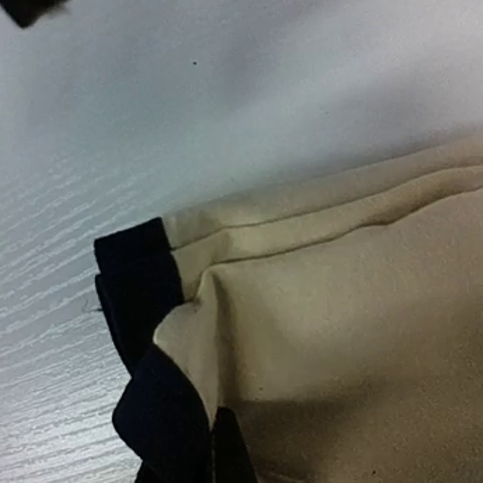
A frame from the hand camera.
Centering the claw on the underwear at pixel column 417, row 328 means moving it 4.7 centimeters right and 2.1 centimeters up.
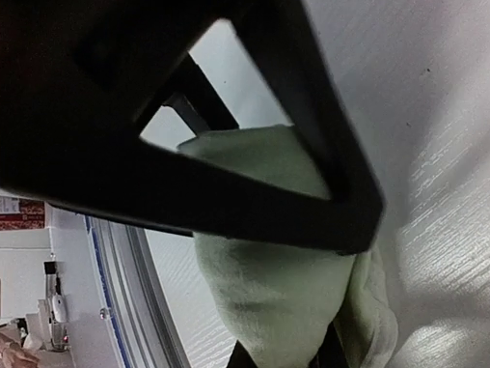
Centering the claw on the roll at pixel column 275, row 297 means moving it 0.2 centimeters left and 2.9 centimeters up.
